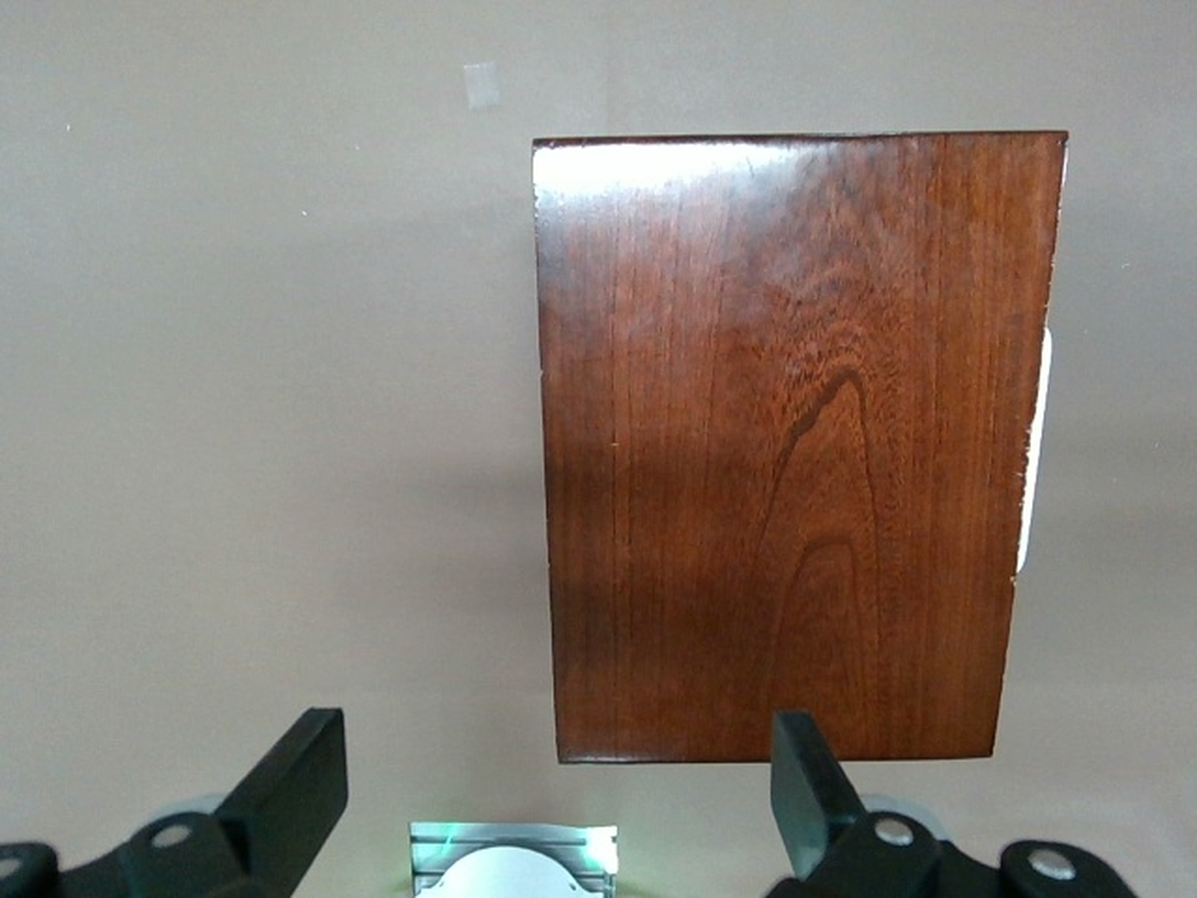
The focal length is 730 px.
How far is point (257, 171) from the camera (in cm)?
55.1
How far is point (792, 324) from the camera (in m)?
0.365
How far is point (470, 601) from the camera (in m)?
0.631
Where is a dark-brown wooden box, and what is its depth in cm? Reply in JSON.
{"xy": [792, 326], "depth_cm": 36.5}
